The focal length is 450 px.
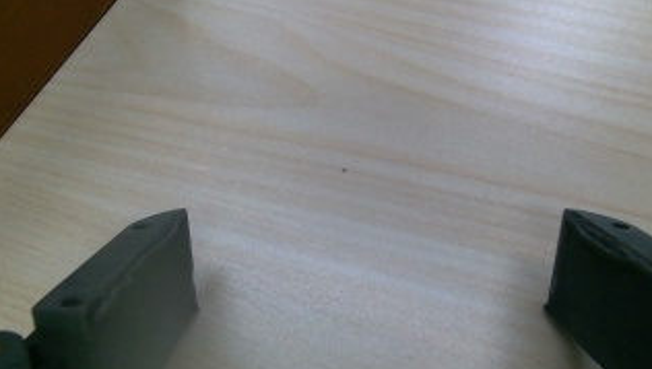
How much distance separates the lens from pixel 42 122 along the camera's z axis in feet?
0.509

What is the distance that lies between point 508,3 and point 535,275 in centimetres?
10.9

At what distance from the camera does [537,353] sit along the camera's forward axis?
0.349ft

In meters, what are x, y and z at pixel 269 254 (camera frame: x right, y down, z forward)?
(-0.016, 0.020, 0.125)

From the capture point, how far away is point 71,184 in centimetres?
14.1

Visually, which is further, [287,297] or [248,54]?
[248,54]

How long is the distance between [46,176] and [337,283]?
0.099m

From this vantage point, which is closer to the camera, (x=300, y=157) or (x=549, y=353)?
(x=549, y=353)

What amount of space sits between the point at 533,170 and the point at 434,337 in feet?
0.198

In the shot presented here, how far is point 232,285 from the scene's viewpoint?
0.395 feet

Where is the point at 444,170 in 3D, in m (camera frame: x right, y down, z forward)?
(0.036, -0.004, 0.136)

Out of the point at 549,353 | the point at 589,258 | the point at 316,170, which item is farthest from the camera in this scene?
the point at 316,170

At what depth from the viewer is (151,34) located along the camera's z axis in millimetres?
175

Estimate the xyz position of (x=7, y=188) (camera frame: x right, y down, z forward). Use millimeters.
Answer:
(-100, 1, 142)

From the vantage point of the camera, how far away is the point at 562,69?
0.502 feet

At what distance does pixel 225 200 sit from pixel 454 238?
6.7cm

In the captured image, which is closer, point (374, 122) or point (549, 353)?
point (549, 353)

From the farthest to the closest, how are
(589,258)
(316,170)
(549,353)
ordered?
1. (316,170)
2. (549,353)
3. (589,258)

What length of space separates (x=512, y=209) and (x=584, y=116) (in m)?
0.043

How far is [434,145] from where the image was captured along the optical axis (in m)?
0.141

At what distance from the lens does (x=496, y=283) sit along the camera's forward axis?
0.116 metres

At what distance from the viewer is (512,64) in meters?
0.156

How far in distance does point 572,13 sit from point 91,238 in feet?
0.594
